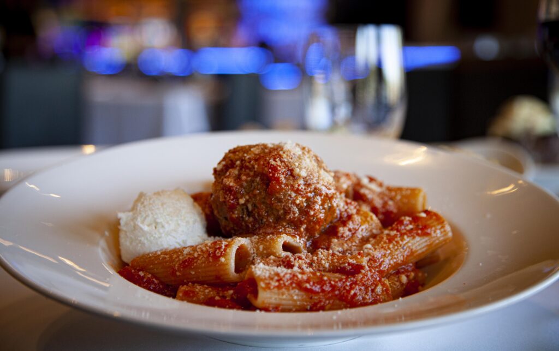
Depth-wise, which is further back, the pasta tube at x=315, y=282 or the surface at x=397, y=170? surface at x=397, y=170
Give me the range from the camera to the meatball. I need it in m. 0.363
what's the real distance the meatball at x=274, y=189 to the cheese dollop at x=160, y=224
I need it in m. 0.057
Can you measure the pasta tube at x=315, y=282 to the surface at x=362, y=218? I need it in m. 0.071
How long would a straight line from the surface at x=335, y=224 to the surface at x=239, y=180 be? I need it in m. 0.050
